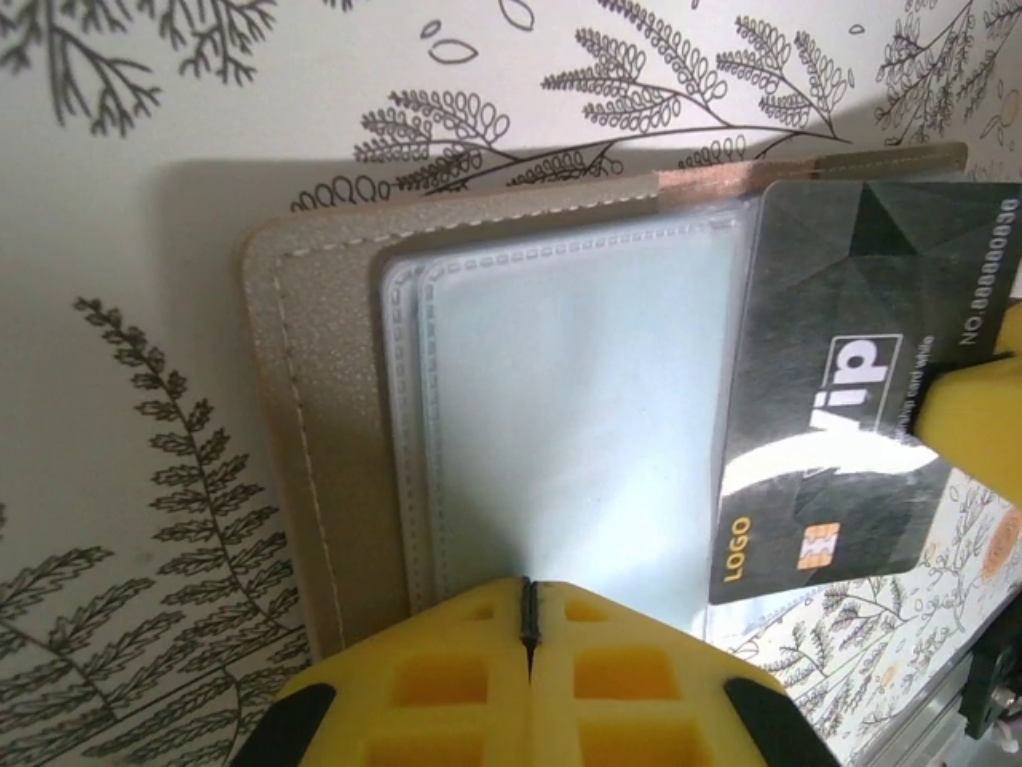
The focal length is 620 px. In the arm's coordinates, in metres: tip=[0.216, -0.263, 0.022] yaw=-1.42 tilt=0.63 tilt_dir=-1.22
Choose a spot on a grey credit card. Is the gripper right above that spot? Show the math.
Grey credit card: pixel (882, 280)
Spot straight below the gripper: (493, 580)
Gap right in the picture ≈ 0.070 m
Gap up in the picture ≈ 0.043 m
Picture right, in the arm's axes = (cos(yaw), sin(yaw)) = (cos(-1.42), sin(-1.42)) = (0.150, -0.989)
Picture up, in the arm's axes = (-sin(yaw), cos(yaw)) = (0.989, 0.150)
Move = gap right · picture right + gap up · picture up = 0.070 · (0.150, -0.989) + 0.043 · (0.989, 0.150) = (0.053, -0.063) m
Target = tip + move = (0.216, -0.263) + (0.053, -0.063) = (0.269, -0.326) m
Length of the move = √(0.053² + (-0.063)²) = 0.082 m
Lined up (within 0.02 m)? 0.082 ≥ 0.02, so no
